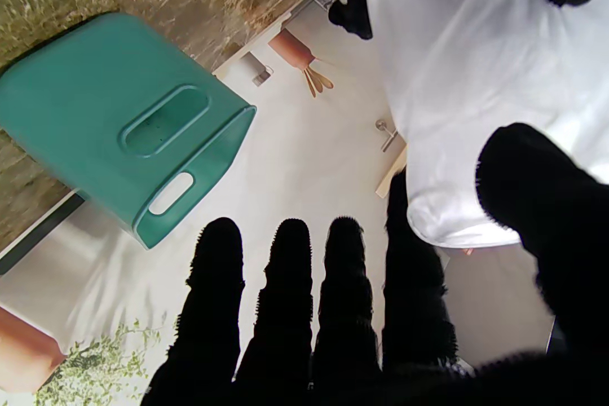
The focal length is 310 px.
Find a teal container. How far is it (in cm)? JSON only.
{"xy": [114, 109], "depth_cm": 24.1}
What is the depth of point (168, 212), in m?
0.460
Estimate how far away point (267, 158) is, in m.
0.676
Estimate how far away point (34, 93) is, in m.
0.227
